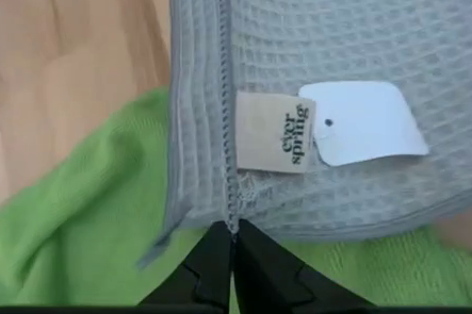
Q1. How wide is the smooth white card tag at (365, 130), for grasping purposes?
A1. about 4.0 centimetres

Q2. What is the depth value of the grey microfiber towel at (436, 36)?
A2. about 14.7 centimetres

